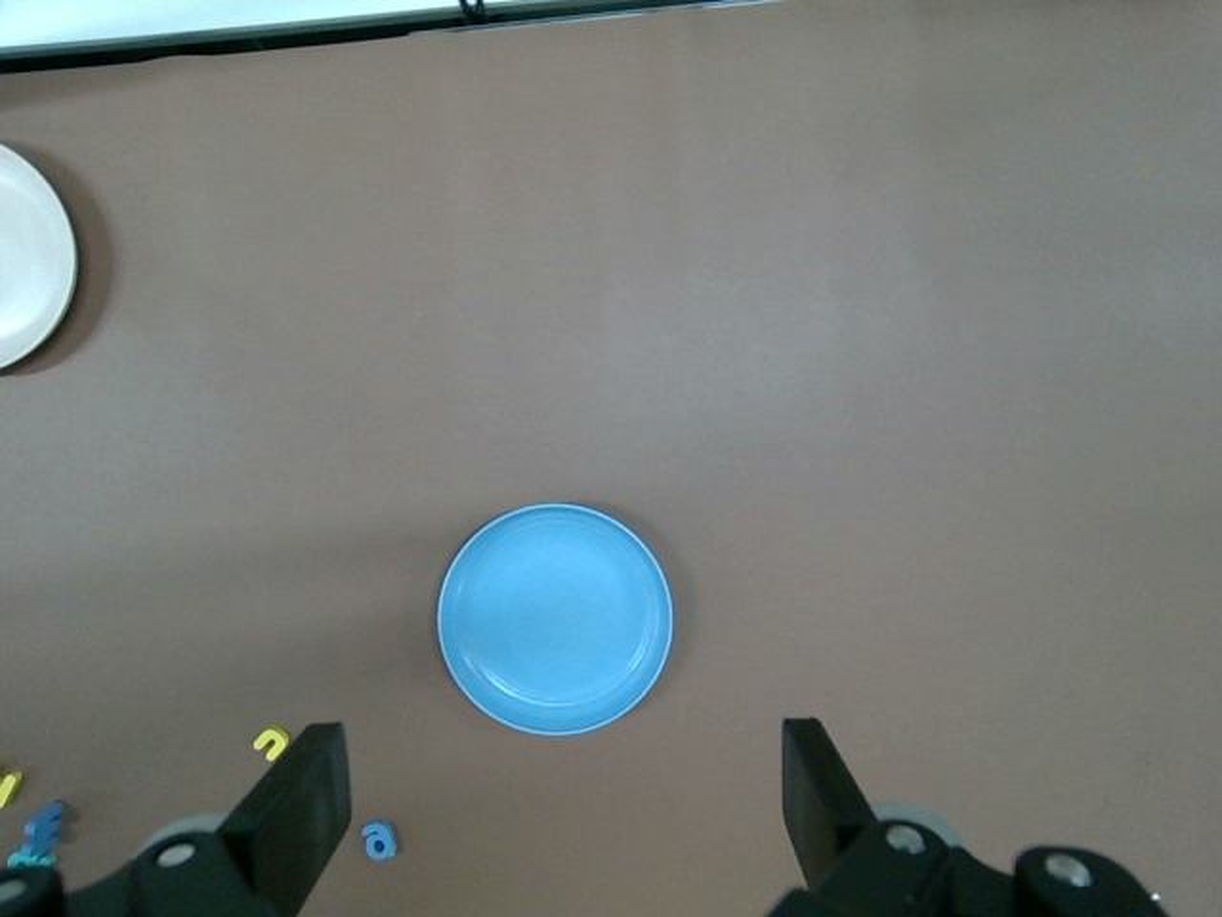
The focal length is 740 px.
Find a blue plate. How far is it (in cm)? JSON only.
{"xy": [554, 610], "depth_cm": 64.0}
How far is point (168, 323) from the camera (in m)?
0.633
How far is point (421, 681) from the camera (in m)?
0.647
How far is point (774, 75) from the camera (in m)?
0.629
